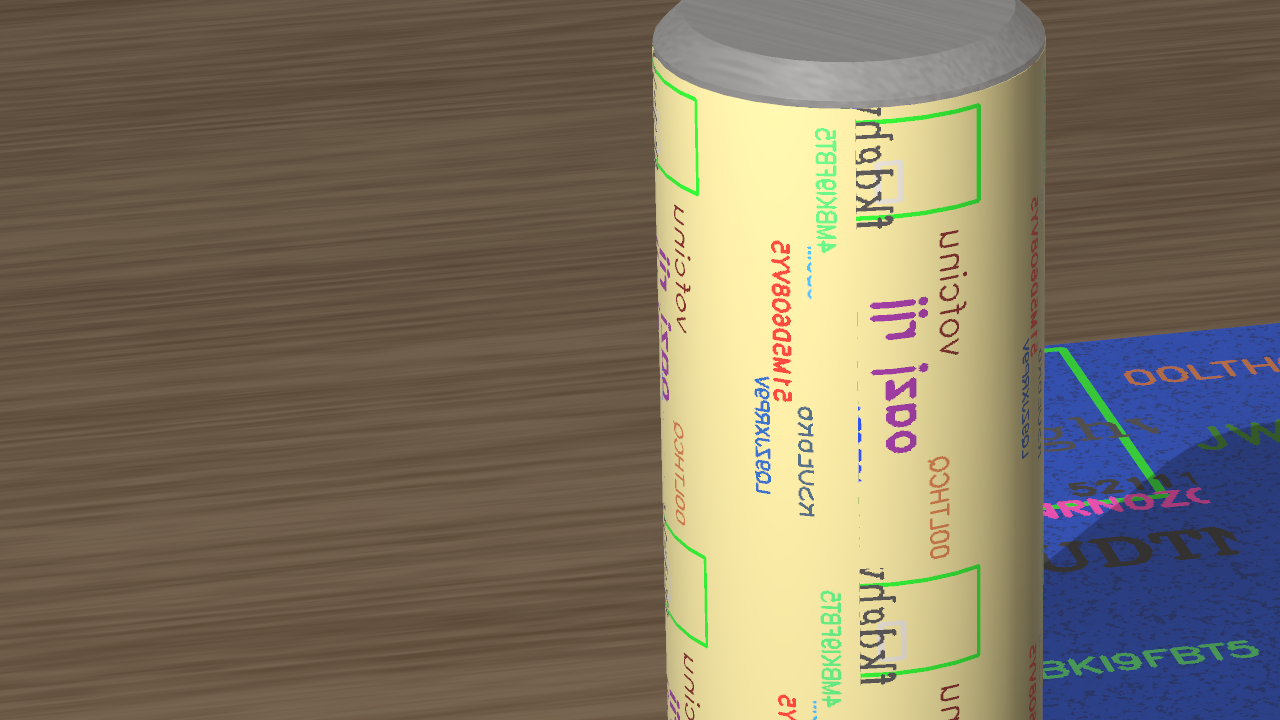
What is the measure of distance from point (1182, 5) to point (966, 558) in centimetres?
255.0

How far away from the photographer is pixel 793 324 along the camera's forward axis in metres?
0.753

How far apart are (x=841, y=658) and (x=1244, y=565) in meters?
0.160

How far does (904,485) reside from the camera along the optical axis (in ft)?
2.498

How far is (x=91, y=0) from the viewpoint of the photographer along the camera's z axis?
131.81 inches

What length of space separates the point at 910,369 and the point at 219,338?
2.116 m

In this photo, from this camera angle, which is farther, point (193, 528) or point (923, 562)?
point (193, 528)

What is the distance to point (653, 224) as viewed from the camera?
298.9 centimetres

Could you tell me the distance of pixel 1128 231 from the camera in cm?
296.4

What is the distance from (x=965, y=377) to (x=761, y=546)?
0.120 feet

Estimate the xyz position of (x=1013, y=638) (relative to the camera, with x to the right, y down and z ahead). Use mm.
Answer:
(52, 38, 782)

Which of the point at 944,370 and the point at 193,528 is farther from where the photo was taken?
the point at 193,528

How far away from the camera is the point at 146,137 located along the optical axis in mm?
3130

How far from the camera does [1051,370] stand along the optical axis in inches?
39.01

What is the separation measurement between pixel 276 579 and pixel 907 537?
183.5 centimetres

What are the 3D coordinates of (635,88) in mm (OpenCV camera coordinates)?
(-3, -153, 3185)

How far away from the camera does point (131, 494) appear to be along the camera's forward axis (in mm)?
2679

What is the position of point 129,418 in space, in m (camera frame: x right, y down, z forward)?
(-0.249, 0.029, 2.764)

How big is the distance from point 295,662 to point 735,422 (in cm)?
175.4

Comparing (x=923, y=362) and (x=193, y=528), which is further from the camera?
(x=193, y=528)

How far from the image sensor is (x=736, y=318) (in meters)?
0.757
